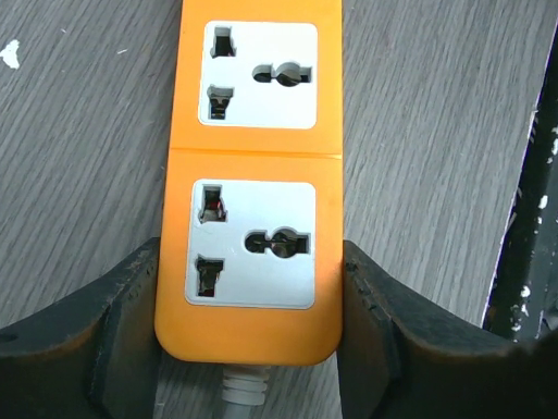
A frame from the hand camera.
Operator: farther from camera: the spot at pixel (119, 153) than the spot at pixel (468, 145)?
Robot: nope
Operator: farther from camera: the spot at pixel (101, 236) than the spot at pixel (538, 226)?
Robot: nope
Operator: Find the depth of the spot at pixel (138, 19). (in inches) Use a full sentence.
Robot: From where the picture was taken, the spot at pixel (138, 19) is about 6.6 in away.
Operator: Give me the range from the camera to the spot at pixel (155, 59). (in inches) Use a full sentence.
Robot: Looking through the camera, the spot at pixel (155, 59) is about 6.5 in away.
